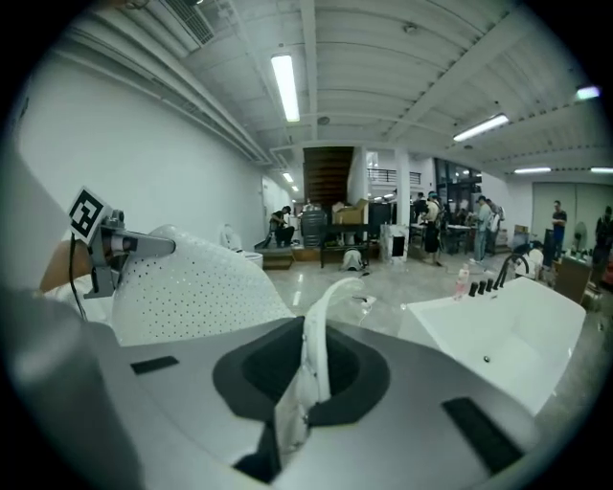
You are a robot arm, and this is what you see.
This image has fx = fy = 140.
Question: Tell me the distance between the surface at [337, 216] and the surface at [246, 127].
A. 1011 centimetres
B. 504 centimetres
C. 251 centimetres
Answer: C

Question: Estimate the real-world distance between the surface at [419, 249] and the surface at [310, 131].
A. 381 centimetres
B. 193 centimetres
C. 755 centimetres
Answer: A

Question: Estimate depth: the surface at [246, 127].
A. 414 centimetres
B. 44 centimetres
C. 93 centimetres
D. 197 centimetres
Answer: D

Question: Which is farther from the spot the photo was taken from, the surface at [280, 285] or the surface at [419, 249]?
A. the surface at [280, 285]
B. the surface at [419, 249]
Answer: B

Question: Based on this photo, what's the distance between the surface at [398, 189] and the surface at [400, 158]?
A. 74 centimetres
B. 43 centimetres
Answer: A

Question: Does the camera see the surface at [310, 131] at a greater distance than the surface at [398, 189]?
A. Yes
B. No
Answer: B

Question: does the camera sit more than 200 centimetres from the surface at [337, 216]
A. No
B. Yes
Answer: B

Question: What's the depth of the surface at [400, 158] in this frame?
A. 540 centimetres
B. 274 centimetres
C. 2091 centimetres
D. 1063 centimetres
Answer: B

